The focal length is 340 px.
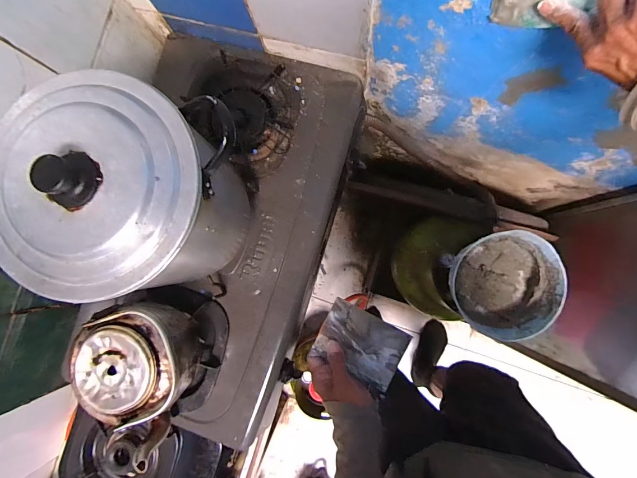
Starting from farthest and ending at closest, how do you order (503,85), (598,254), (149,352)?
1. (598,254)
2. (503,85)
3. (149,352)

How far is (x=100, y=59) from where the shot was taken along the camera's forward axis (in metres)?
0.584

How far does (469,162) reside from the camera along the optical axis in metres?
0.909

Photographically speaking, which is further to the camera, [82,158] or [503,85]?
[503,85]

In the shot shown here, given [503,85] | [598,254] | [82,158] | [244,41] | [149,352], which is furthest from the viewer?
[598,254]

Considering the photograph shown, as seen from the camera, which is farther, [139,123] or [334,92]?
[334,92]

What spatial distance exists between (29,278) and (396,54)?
0.591 m

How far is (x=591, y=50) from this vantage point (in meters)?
0.340

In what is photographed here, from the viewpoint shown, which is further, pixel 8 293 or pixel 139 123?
pixel 8 293

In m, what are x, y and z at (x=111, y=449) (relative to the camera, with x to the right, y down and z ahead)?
(-0.437, 0.444, 0.697)

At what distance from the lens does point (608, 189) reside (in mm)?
786

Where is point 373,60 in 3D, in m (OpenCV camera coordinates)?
(0.097, -0.317, 0.604)

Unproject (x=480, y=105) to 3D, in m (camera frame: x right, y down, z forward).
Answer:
(0.298, -0.246, 0.630)

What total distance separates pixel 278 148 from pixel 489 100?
0.385m

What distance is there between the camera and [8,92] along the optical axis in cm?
45.6

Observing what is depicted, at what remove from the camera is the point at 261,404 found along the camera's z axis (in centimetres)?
61.2

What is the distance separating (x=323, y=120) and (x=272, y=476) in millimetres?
1429

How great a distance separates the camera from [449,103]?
2.150 ft

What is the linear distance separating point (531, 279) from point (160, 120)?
2.210 feet

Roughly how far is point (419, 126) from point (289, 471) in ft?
4.473

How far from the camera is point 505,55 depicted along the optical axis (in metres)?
0.491

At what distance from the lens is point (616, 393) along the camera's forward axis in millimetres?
613
